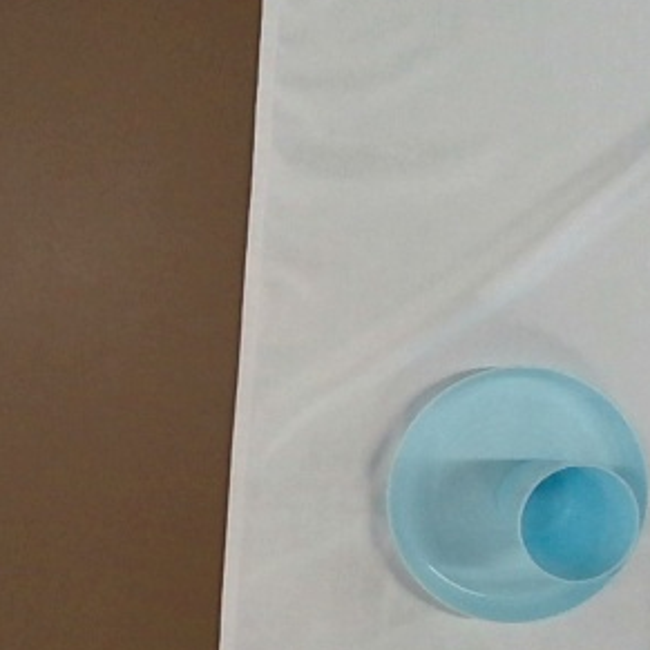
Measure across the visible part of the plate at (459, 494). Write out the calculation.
Real size ≈ 18.6 cm
Edge pixels: (515, 367), (515, 622)
Size in pixels = 622 - 367 = 255 px
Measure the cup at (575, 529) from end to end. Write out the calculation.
Real size ≈ 7.5 cm
Edge pixels: (553, 575), (605, 471)
Size in pixels = √((605 - 553)² + (575 - 471)²) = 116 px
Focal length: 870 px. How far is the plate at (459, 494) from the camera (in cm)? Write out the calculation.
Distance = focal length × real size / size in pixels = 870 × 18.6 / 255 = 63.5 cm
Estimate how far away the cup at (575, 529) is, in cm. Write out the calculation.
Distance = focal length × real size / size in pixels = 870 × 7.5 / 116 = 56.2 cm
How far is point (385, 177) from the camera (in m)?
0.604
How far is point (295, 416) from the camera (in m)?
0.624
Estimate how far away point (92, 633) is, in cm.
64.6
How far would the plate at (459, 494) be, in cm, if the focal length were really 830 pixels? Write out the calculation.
Distance = focal length × real size / size in pixels = 830 × 18.6 / 255 = 60.5 cm
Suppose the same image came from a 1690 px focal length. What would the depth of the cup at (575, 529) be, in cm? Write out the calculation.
Distance = focal length × real size / size in pixels = 1690 × 7.5 / 116 = 109.3 cm
